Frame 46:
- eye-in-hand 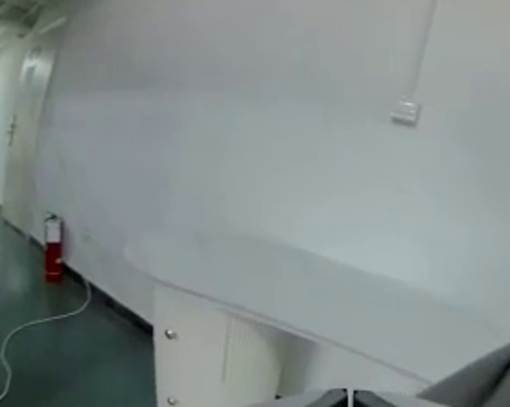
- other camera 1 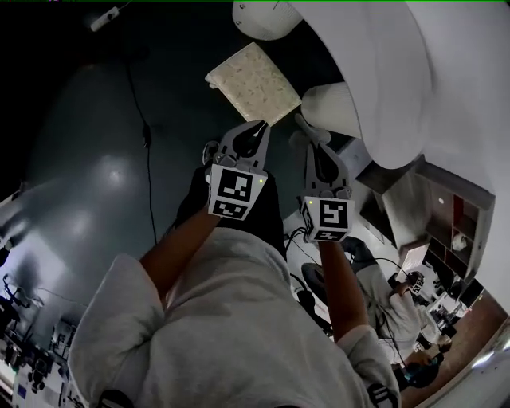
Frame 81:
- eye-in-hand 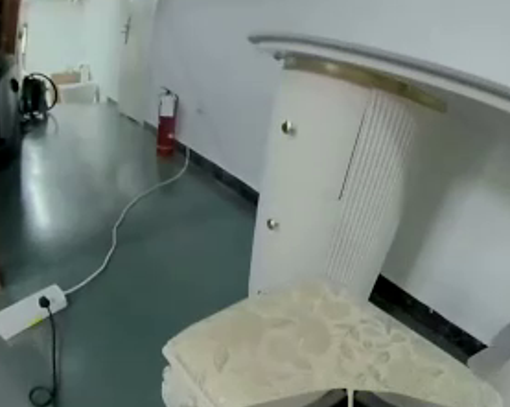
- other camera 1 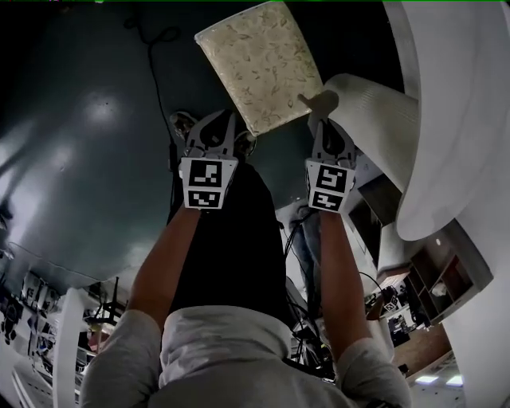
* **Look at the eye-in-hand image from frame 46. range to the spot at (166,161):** 140.6 centimeters.
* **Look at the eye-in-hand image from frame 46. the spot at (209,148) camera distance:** 125.8 centimeters.
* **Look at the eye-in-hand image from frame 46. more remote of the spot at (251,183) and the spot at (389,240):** The spot at (251,183).
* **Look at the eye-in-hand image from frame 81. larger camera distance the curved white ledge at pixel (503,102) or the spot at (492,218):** The spot at (492,218).
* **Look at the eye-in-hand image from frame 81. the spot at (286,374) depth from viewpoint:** 23.8 centimeters.
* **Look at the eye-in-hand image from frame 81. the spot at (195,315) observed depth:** 85.0 centimeters.
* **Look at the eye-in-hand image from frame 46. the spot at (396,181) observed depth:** 83.3 centimeters.
